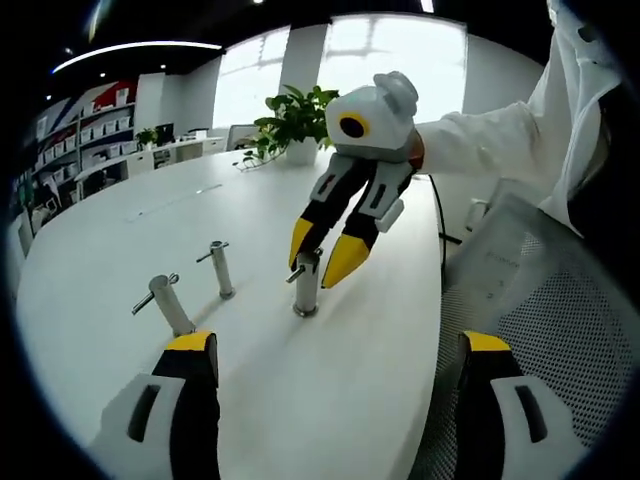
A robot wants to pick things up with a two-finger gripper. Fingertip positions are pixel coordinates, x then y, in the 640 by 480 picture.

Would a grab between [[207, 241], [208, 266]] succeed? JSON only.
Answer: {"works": false, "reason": "finger_hits_object"}

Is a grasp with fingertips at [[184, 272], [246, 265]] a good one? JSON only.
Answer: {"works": true}

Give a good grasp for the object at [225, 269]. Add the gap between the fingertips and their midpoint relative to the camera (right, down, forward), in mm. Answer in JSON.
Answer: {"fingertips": [[213, 288], [230, 254]], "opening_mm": 57, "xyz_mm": [-112, 26, 192]}

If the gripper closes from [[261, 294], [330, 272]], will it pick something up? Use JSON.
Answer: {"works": true}

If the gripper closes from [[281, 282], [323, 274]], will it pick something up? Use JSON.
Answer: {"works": true}

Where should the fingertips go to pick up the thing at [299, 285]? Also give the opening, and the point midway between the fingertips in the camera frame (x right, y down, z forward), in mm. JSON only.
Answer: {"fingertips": [[290, 271], [322, 298]], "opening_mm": 46, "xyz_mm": [-26, 36, 190]}

